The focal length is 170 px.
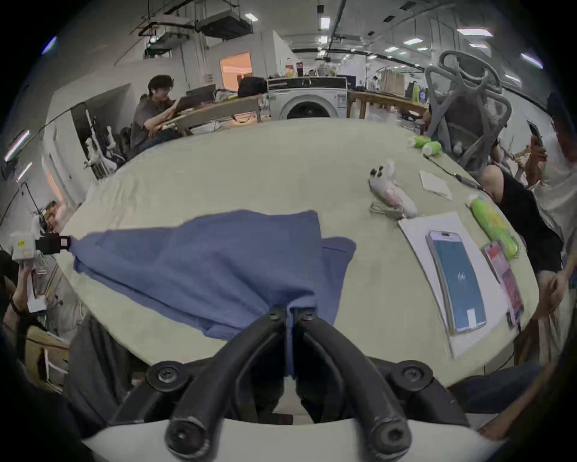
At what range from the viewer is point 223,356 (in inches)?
2.41

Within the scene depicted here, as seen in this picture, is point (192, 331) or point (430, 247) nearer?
point (192, 331)

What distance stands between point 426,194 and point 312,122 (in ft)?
2.31

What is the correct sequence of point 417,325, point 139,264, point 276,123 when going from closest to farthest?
point 417,325 < point 139,264 < point 276,123

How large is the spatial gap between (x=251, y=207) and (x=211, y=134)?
87.7 centimetres

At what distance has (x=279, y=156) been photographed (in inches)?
17.32

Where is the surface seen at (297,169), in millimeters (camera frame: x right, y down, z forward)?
(21, -140, 374)

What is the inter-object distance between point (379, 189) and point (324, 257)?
182 mm

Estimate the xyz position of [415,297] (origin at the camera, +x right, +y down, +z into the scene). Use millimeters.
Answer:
(149, 77, 155)

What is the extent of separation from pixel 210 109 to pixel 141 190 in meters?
0.92

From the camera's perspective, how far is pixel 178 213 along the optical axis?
30.3 cm

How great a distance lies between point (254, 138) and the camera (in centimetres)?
61.6

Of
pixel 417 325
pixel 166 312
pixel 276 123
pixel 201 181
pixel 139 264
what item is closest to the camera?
pixel 417 325

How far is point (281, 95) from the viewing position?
102.3 centimetres

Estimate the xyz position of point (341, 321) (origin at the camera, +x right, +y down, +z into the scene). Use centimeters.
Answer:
(5.4, 9.1, 15.3)

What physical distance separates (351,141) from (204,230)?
53.9cm

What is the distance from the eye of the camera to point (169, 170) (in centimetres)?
49.0

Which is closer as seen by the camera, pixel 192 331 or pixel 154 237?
pixel 192 331

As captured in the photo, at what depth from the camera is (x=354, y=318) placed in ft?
0.50

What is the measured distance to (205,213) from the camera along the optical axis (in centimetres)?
29.1

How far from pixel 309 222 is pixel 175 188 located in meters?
0.37

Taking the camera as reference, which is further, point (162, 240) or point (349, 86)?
point (349, 86)

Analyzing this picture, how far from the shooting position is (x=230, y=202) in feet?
1.01
